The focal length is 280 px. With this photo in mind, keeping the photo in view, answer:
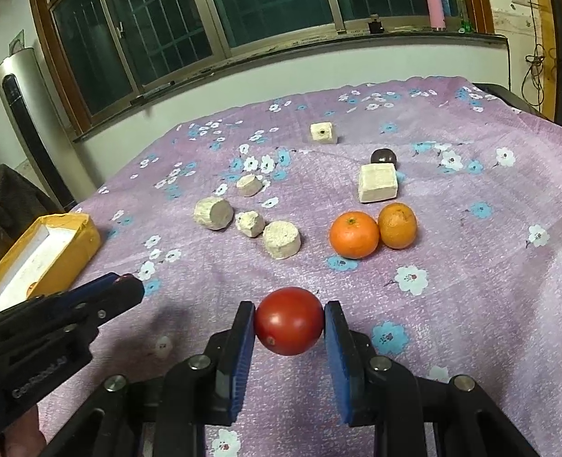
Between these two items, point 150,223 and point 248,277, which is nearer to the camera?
point 248,277

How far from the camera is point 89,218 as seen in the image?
32.3 centimetres

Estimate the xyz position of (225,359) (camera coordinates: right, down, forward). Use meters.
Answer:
(-0.017, 0.039, 0.076)

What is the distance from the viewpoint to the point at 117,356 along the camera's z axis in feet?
0.593

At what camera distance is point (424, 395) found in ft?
0.202

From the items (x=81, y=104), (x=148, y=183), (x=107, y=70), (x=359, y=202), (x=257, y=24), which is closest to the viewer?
(x=359, y=202)

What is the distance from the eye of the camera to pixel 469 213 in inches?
7.71

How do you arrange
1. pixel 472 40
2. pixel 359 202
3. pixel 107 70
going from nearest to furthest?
pixel 359 202
pixel 472 40
pixel 107 70

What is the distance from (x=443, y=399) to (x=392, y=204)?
147mm

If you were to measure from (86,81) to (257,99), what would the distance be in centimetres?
144.8

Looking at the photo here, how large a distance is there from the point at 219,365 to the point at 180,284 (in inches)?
6.65

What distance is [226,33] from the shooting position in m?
1.214

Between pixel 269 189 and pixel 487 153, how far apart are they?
0.245 meters

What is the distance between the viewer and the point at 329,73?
113.5cm

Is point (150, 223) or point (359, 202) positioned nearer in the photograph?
point (359, 202)

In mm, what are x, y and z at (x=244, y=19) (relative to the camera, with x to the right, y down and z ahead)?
(-197, -1092, 1169)

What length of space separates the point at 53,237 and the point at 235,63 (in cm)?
116.0

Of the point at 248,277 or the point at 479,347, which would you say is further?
the point at 248,277

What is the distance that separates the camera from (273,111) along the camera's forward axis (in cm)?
58.0

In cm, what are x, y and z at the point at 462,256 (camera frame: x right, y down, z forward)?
(12.7, 1.9, 16.8)

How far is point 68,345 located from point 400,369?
0.130 m

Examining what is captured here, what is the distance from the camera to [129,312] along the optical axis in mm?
217

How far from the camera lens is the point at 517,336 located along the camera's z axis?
0.358ft
